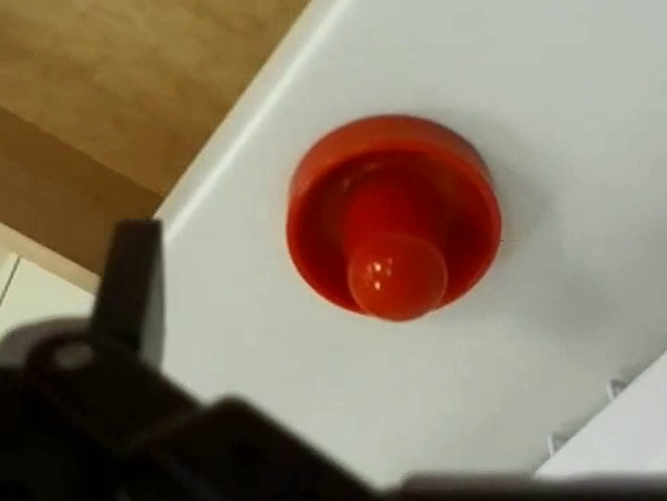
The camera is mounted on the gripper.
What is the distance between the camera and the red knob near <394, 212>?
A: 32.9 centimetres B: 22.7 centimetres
A
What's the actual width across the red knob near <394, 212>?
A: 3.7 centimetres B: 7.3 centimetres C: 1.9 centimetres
B
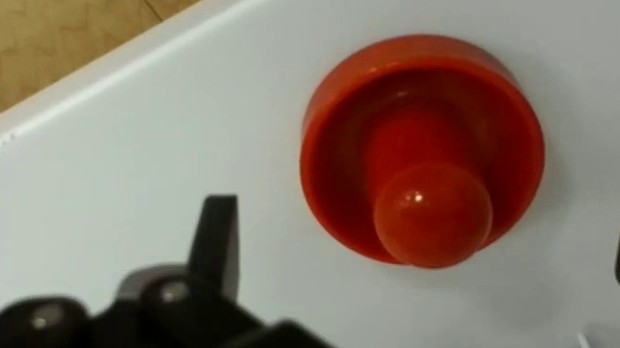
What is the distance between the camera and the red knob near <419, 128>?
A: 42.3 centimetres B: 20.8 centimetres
B
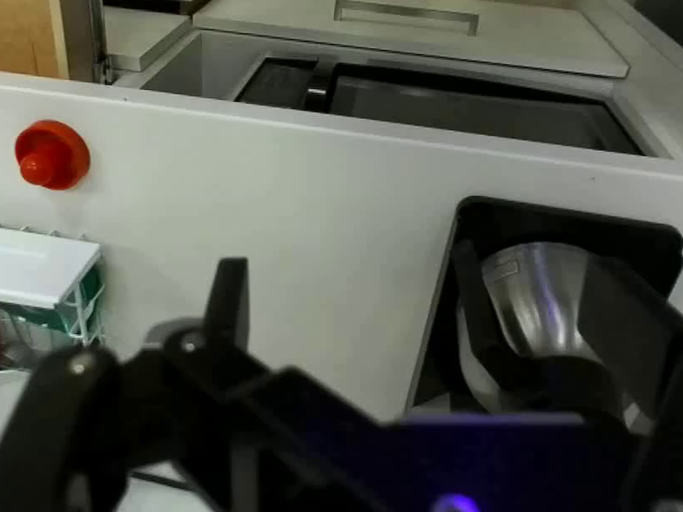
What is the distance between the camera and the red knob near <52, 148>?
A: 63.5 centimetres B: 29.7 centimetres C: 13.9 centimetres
A
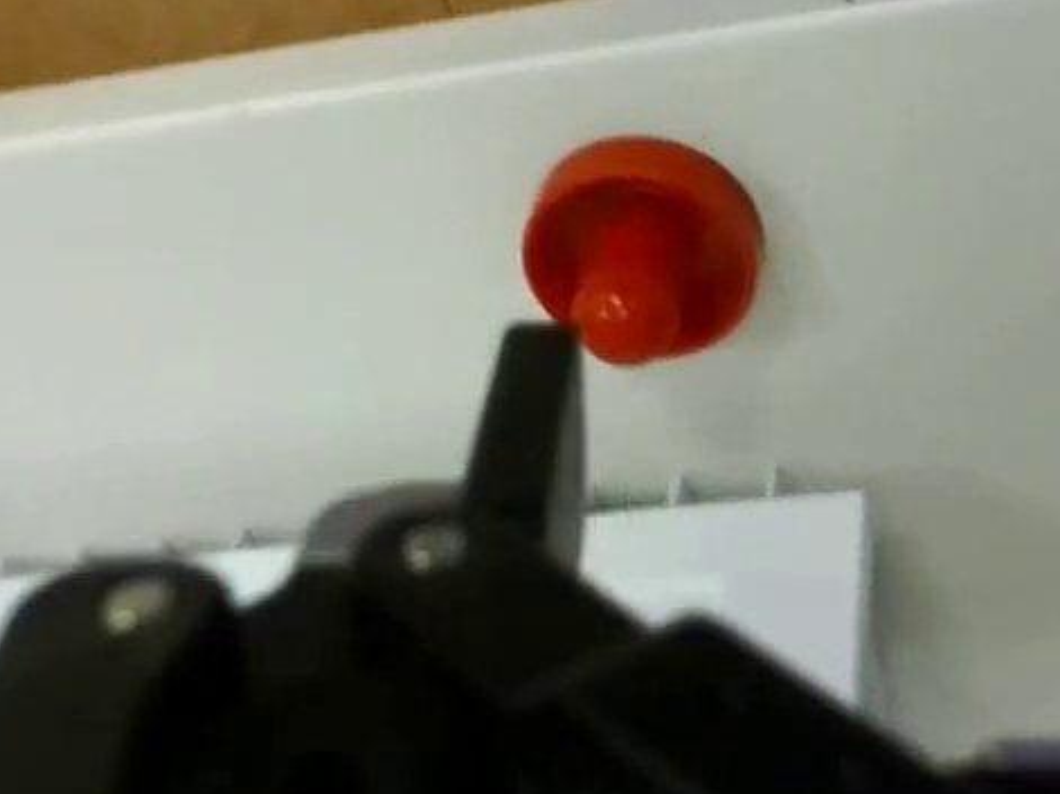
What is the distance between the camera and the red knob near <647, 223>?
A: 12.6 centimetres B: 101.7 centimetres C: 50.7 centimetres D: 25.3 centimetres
C
